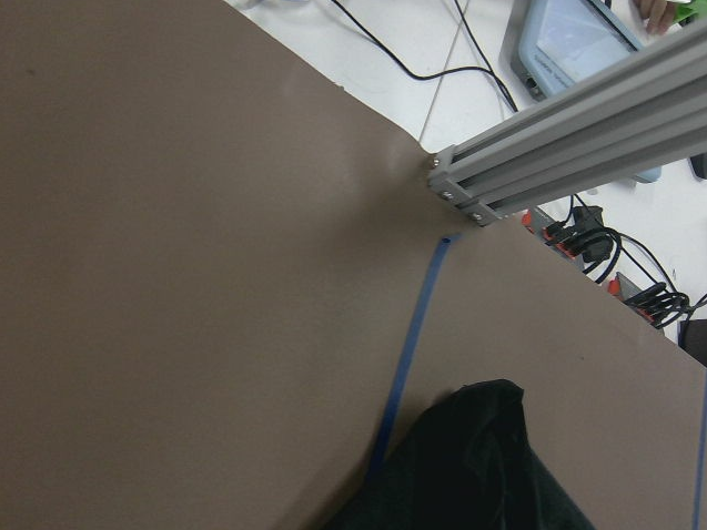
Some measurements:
pixel <108, 176> distance to camera (m): 0.282
pixel <205, 506> distance to camera (m): 0.279
front-most of pixel <284, 323>, pixel <39, 135>: pixel <39, 135>
pixel <372, 487> z-depth (m): 0.316
camera-to-pixel <340, 236> distance (m): 0.354
